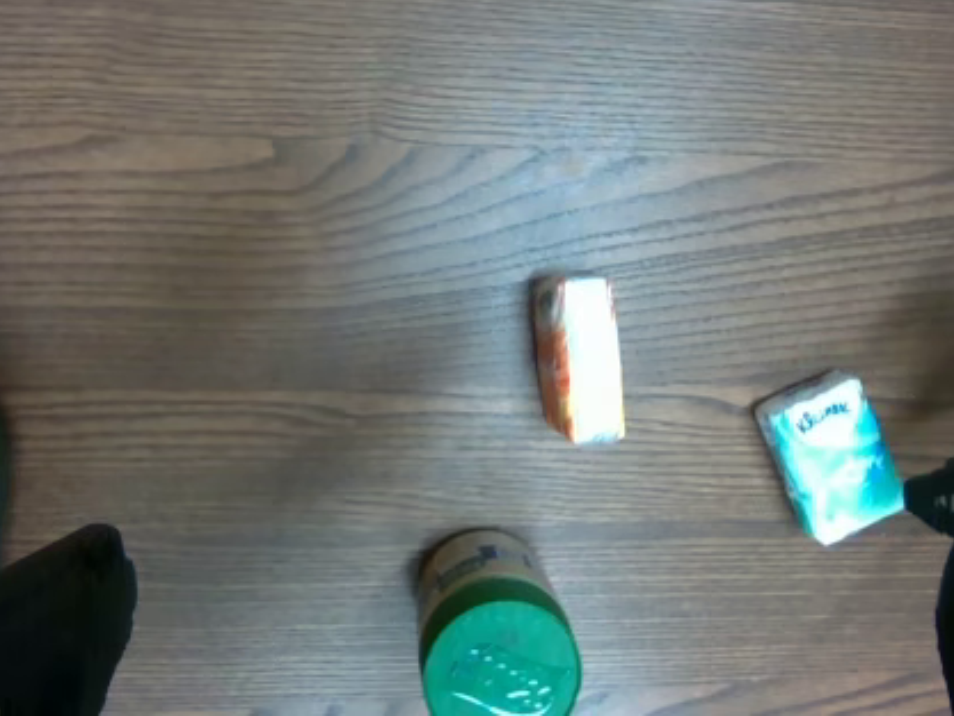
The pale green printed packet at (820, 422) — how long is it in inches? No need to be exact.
3 inches.

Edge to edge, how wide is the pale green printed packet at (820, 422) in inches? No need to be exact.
2 inches.

